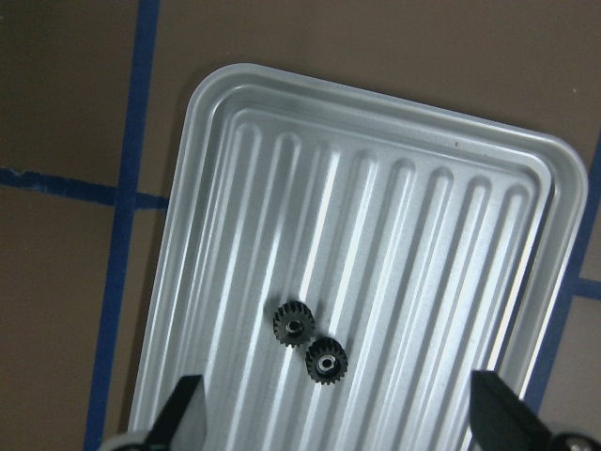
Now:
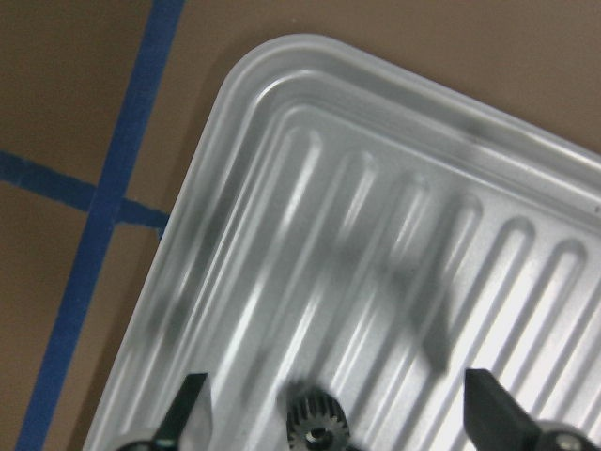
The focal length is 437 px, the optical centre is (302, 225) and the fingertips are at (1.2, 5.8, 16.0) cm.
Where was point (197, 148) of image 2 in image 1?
[179, 152]
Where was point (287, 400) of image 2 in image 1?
[271, 310]
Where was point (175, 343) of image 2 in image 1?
[188, 284]
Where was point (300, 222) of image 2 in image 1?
[257, 187]
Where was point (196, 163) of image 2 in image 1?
[180, 160]
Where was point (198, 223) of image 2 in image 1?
[189, 201]
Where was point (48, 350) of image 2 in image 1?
[104, 304]
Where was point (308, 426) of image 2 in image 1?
[285, 321]
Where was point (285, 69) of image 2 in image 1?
[227, 87]
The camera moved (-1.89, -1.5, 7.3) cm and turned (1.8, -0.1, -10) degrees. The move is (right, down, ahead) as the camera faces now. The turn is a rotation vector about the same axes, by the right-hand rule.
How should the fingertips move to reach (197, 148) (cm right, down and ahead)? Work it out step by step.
In image 1: (179, 152)
Lens distortion: small
With the camera's turn undone = (179, 152) rotated by (-1.8, 0.1, 10) degrees = (194, 146)
Parallax in x = 194 − 197 = -3 px, too small to triangulate
Depth ≈ 14.2 cm
Right of the camera = (x − centre x) × depth / focal length = (197 − 302) × 14.2 / 437 = -3.4 cm
Down from the camera = (y − centre y) × depth / focal length = (148 − 225) × 14.2 / 437 = -2.5 cm
From the fingertips = (right, down, depth) − fingertips = (-3.4, -2.5, 14.2) − (1.2, 5.8, 16.0) = (-4.6, -8.3, -1.8) cm
Between the fingers? no
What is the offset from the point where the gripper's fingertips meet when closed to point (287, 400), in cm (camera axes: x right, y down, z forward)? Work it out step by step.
In image 1: (271, 310)
Lens distortion: small
With the camera's turn undone = (271, 310) rotated by (-1.8, 0.1, 10) degrees = (256, 318)
Parallax in y = 318 − 400 = -82 px
Pixels from centre = 318 − 225 = 93 px
Depth = (focal length × move down − pixels from centre × move ahead) / parallax = (437 × (-1.5) − 93 × 7.3) / (-82) = (-655.5 − 678.9) / (-82) = -1334.4 / (-82) = 16.3 cm
Right of the camera = (x − centre x) × depth / focal length = (287 − 302) × 16.3 / 437 = -0.6 cm
Down from the camera = (y − centre y) × depth / focal length = (400 − 225) × 16.3 / 437 = 6.5 cm
From the fingertips = (right, down, depth) − fingertips = (-0.6, 6.5, 16.3) − (1.2, 5.8, 16.0) = (-1.8, 0.7, 0.3) cm
Between the fingers? yes
